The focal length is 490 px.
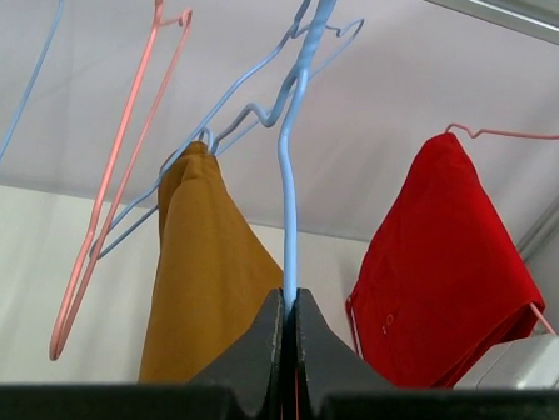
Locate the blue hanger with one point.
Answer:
(288, 176)

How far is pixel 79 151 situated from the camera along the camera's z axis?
0.752 m

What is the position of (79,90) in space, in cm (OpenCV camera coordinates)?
(-27.5, -16.3, 68.9)

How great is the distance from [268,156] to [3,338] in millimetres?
447

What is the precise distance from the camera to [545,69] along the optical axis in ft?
2.443

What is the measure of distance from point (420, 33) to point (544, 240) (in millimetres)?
528

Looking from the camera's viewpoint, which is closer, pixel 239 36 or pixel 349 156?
pixel 239 36

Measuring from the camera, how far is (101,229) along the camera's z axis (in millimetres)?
738

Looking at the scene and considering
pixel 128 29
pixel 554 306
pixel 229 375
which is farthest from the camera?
pixel 554 306

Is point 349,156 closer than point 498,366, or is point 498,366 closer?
point 498,366

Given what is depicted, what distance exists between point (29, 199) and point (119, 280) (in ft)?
0.674

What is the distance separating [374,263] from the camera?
2.277 feet

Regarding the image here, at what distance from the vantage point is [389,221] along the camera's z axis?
2.212ft

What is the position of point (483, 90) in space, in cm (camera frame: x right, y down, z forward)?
(31.7, -18.5, 75.9)

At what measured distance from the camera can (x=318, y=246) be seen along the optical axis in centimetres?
85.7

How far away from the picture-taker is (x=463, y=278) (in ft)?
1.622

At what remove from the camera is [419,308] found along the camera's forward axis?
55.6cm

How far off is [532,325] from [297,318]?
0.381 meters
